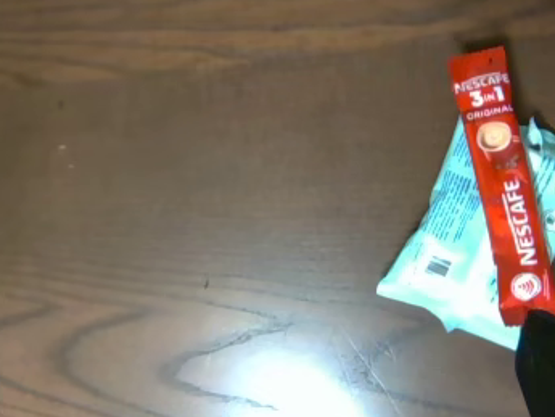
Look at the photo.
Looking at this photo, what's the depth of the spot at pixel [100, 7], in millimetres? 396 millimetres.
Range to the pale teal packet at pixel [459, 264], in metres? That's 0.313 metres.
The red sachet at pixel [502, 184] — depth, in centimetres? I'd say 29.7 centimetres.
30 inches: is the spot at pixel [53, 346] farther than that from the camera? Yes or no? No.
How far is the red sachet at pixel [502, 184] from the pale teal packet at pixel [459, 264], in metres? Just about 0.052 metres.
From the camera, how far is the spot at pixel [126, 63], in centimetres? Around 39.2 centimetres.
